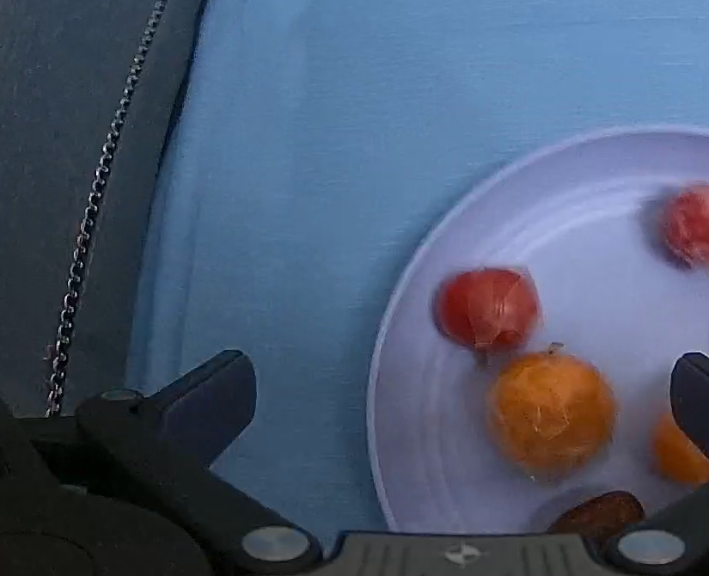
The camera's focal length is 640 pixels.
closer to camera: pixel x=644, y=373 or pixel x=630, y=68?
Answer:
Pixel x=644, y=373
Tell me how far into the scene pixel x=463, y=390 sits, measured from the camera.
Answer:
0.212 m
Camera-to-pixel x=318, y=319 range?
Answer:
0.241 m
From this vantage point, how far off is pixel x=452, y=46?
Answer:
0.277 m
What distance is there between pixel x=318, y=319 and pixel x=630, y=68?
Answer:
0.172 m
